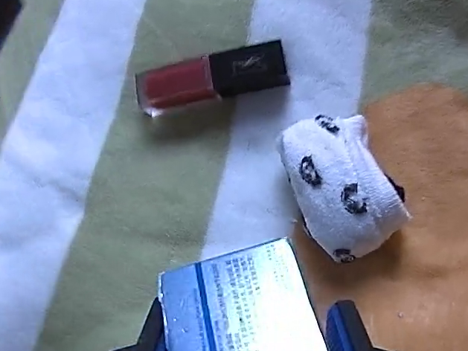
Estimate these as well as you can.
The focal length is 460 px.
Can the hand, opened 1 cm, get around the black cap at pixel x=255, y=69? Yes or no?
no
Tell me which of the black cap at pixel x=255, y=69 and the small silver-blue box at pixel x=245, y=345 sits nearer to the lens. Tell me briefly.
The small silver-blue box is in front.
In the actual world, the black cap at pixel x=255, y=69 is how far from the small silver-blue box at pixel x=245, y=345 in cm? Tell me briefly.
The distance is about 16.8 cm.
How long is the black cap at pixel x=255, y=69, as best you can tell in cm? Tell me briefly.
About 3.9 cm.
